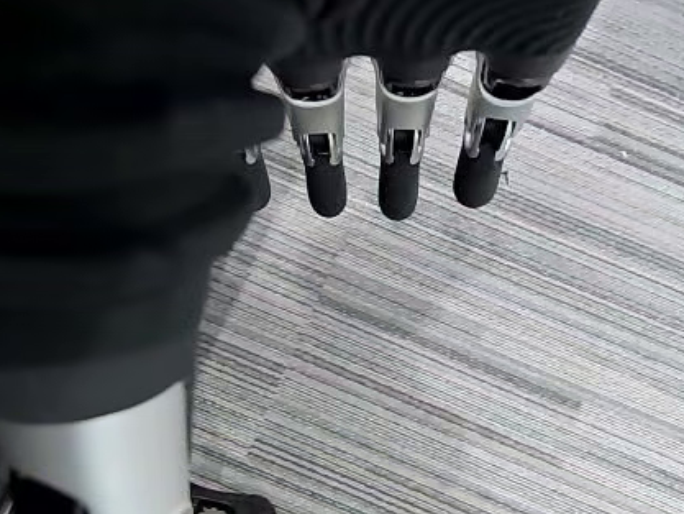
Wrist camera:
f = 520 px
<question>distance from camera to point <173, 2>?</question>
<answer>55 mm.</answer>
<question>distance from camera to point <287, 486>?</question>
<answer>500 mm.</answer>
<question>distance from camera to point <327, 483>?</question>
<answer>502 mm.</answer>
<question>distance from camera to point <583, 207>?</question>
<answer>617 mm.</answer>
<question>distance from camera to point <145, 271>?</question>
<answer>65 mm.</answer>
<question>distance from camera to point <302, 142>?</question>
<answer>163 mm.</answer>
